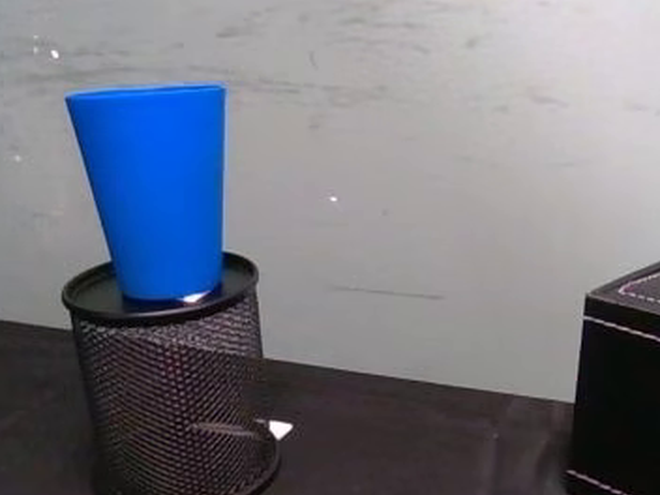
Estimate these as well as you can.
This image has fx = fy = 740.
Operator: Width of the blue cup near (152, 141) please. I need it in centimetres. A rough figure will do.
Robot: 5 centimetres
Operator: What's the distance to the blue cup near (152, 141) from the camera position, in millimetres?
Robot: 275 millimetres
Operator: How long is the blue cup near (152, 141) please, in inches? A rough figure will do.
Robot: 3 inches
